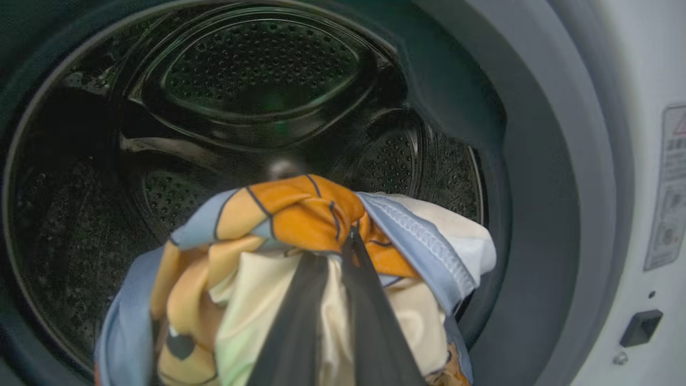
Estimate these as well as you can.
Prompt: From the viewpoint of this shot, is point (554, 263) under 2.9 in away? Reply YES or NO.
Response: NO

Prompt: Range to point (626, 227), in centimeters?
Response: 8.6 cm

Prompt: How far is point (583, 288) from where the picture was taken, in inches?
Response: 4.1 in

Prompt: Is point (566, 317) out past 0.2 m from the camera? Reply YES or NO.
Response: NO

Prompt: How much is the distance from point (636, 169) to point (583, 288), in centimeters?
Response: 5.4 cm

